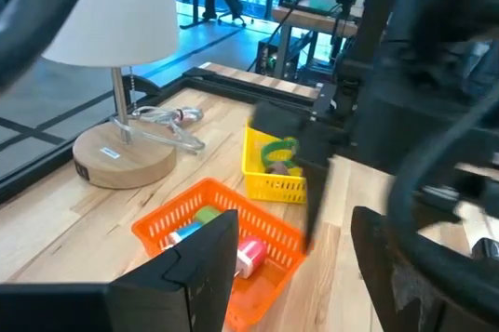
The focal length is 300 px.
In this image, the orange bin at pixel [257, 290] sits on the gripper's left.
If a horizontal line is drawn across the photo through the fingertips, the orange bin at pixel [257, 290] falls below it.
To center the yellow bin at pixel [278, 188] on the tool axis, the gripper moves 0.001 metres left and 0.113 metres down.
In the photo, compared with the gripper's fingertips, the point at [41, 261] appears lower.
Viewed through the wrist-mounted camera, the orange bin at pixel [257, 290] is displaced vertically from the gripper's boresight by 0.175 metres down.
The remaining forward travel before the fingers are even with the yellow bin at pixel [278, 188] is 0.282 metres.
